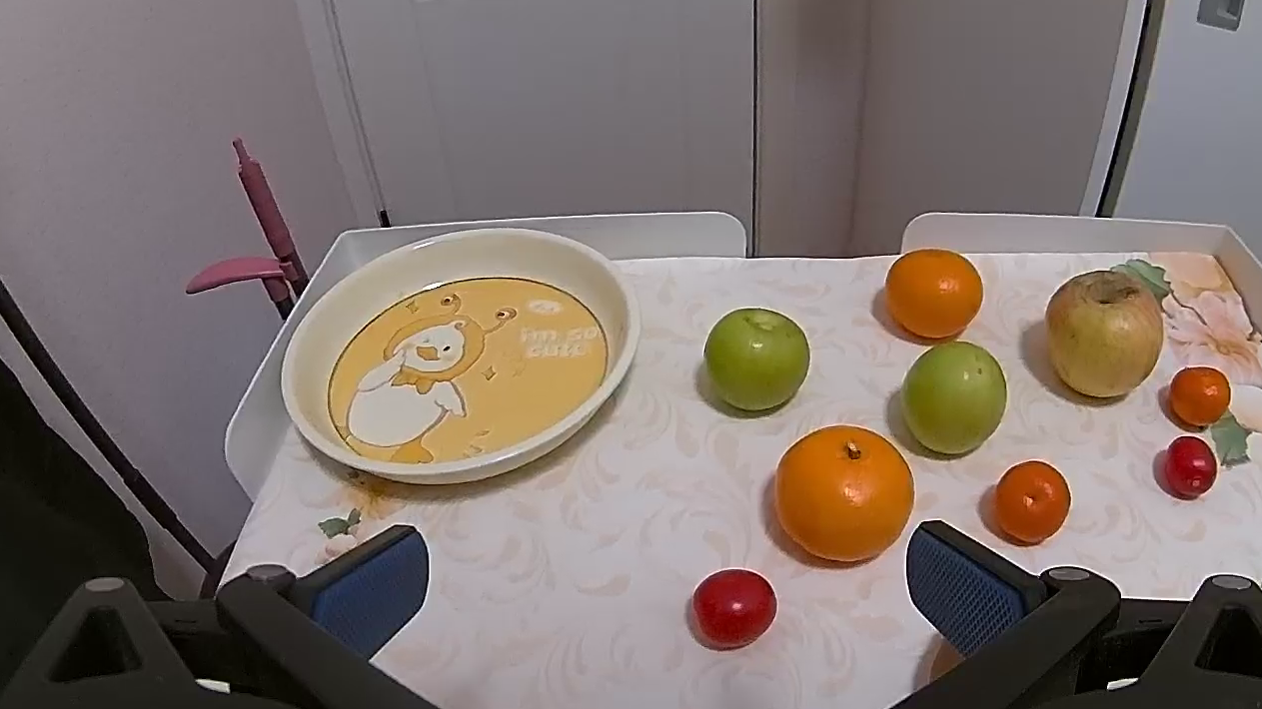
**Question:** I'm wondering whether the small red fruit is less wide than 60 millimetres. Write 1 for yes and 0 for no.
**Answer:** 1

**Question:** I'm wondering whether the green apple at <756, 357> is less wide than 90 millimetres. Write 1 for yes and 0 for no.
**Answer:** 1

**Question:** Is it the tabletop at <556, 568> or the small red fruit that's closer to the camera? Reply in plain English.
**Answer:** In this photo, of the tabletop and the small red fruit, the one closer to the camera is the small red fruit.

**Question:** For the large orange and the green apple at <756, 357>, which is farther from the camera? Reply in plain English.
**Answer:** Between the green apple at <756, 357> and the large orange, the one that lies farther from the camera is the green apple.

**Question:** Taking depth into account, what's the distance between the cream plate at <461, 268> and the green apple at <756, 357>? Reply in plain English.
**Answer:** The straight-line distance between the cream plate and the green apple at <756, 357> is 213 millimetres.

**Question:** Camera-wise, the cream plate or the yellowish apple at <1104, 331>, which is closer? Reply in plain English.
**Answer:** Between the cream plate and the yellowish apple at <1104, 331>, the one that comes first in depth is the yellowish apple.

